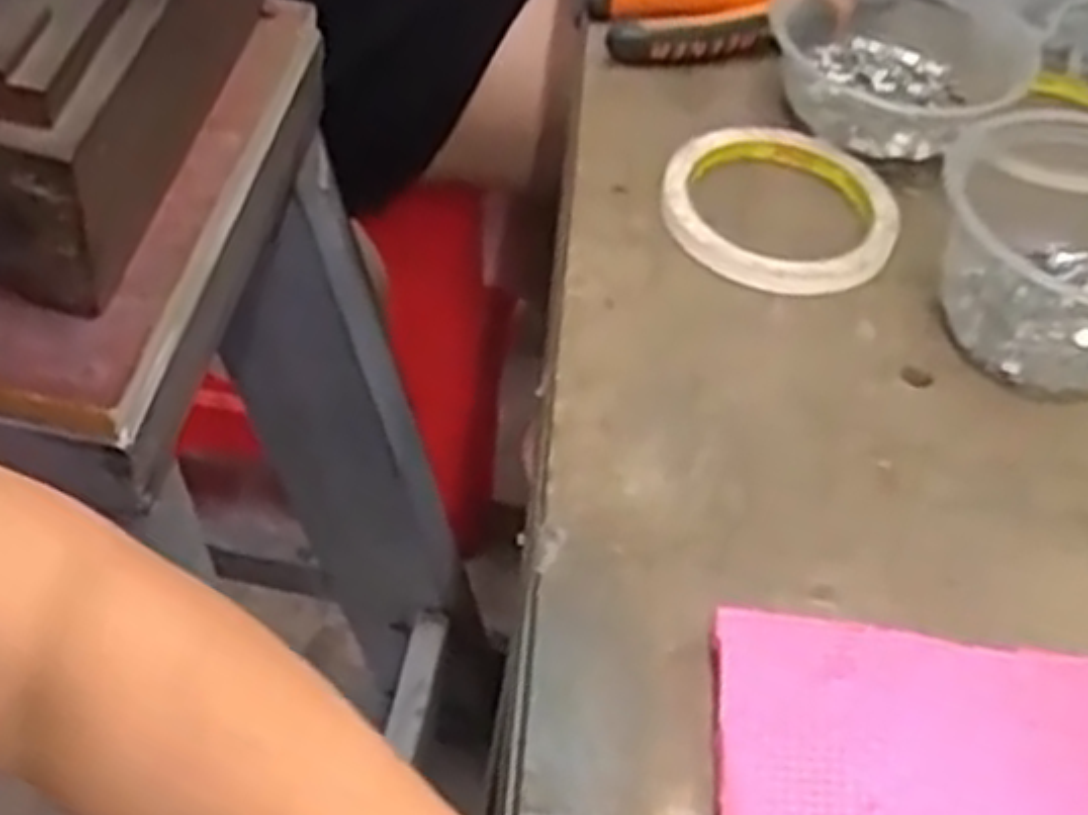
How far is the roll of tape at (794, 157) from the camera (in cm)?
57.2
